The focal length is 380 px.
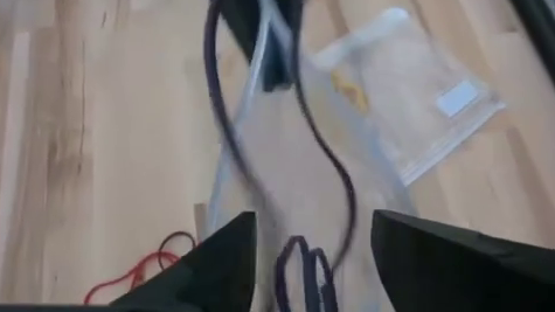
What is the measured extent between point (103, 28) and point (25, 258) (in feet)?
0.807

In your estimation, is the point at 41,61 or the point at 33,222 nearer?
the point at 33,222

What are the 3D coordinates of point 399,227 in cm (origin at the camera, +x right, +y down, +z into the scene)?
(2.9, 1.7, 9.0)

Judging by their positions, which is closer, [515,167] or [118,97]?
[515,167]

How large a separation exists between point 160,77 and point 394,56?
238 mm

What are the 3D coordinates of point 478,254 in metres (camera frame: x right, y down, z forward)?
(0.036, 0.017, 0.067)

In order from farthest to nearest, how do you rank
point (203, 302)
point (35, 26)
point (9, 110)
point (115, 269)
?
point (35, 26), point (9, 110), point (115, 269), point (203, 302)

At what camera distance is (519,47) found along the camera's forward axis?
0.382 m

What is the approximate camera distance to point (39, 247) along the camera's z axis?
1.067ft

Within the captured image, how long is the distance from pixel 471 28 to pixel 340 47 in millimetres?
140

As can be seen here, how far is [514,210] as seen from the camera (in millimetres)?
321

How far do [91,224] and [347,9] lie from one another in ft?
1.090

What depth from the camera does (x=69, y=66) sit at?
39.5cm

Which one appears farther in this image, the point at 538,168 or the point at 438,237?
the point at 538,168

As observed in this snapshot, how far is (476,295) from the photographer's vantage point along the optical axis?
6.0cm

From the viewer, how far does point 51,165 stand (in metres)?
0.354

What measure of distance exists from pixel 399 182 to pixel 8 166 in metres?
0.363

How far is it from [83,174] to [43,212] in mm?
46

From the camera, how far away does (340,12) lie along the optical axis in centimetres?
40.7

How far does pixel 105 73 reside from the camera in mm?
390

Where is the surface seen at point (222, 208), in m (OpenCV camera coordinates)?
(-0.048, 0.046, 0.332)

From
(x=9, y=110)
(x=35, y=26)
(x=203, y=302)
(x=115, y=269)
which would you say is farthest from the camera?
(x=35, y=26)

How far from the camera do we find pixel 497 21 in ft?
1.295
